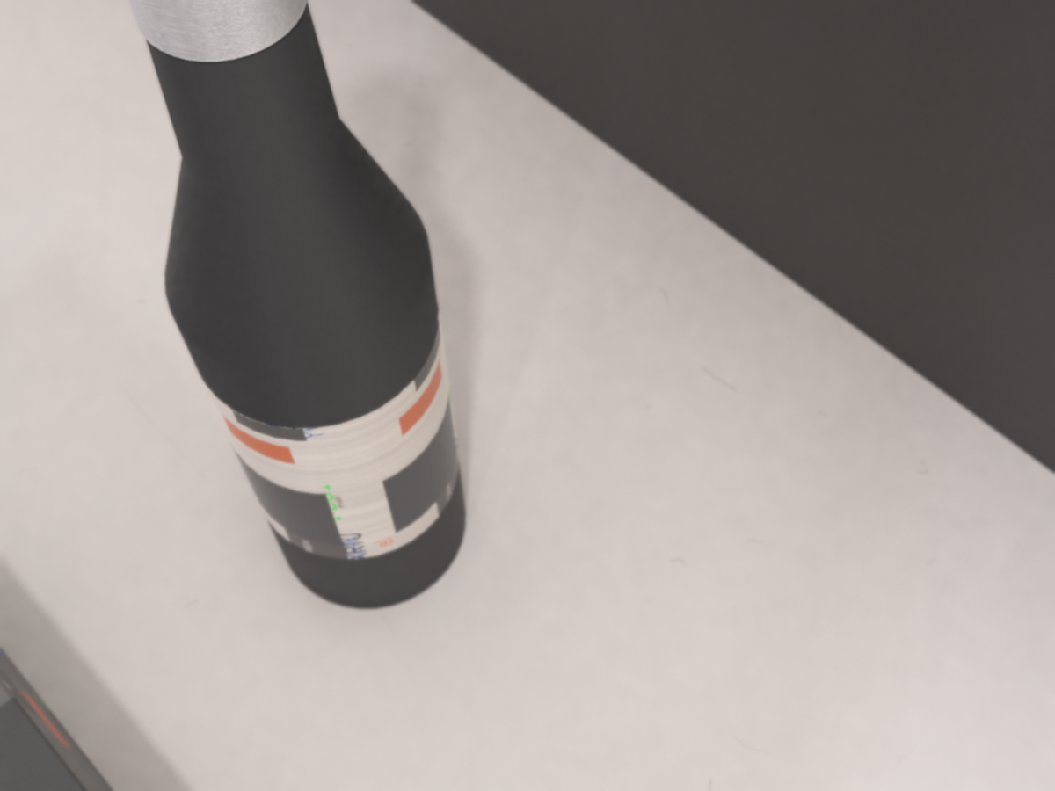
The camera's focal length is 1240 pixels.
Q1. How far does the camera sit from point (332, 364)?
A) 26.5 cm
B) 8.0 cm
C) 14.6 cm
A1. A

Q2. Could you work out the distance between point (1032, 402) and point (194, 381)?
A) 44.1 cm
B) 27.5 cm
A2. B

Q3. Compute the depth of point (463, 179) in camera coordinates.
A) 32.9 cm
B) 47.0 cm
C) 23.0 cm
A3. B

Q4. What's the distance to point (874, 340) from the camera position?
A) 68.0 cm
B) 43.0 cm
A4. B

Q5. What's the distance from my viewpoint to point (1032, 402)?
A) 76.3 cm
B) 38.9 cm
A5. B

Q6. So how far away from us is point (737, 453) in this picture?
A) 132.0 cm
B) 40.9 cm
C) 73.5 cm
A6. B

Q7. Relative to the camera, is point (270, 382) farther off than point (194, 381)?
A) No
B) Yes
A7. A

